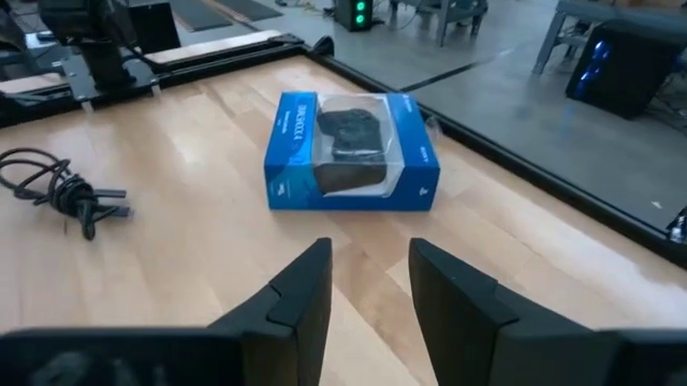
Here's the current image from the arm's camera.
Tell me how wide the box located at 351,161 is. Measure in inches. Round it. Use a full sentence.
The breadth of the box located at 351,161 is about 7 inches.
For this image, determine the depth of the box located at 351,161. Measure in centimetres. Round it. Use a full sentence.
From the lens, the box located at 351,161 is about 39 centimetres away.
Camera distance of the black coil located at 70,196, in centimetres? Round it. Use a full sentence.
The black coil located at 70,196 has a depth from the camera of 38 centimetres.
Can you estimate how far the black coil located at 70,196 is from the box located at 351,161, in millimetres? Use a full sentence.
Measured point to point, the box located at 351,161 and the black coil located at 70,196 are 308 millimetres apart.
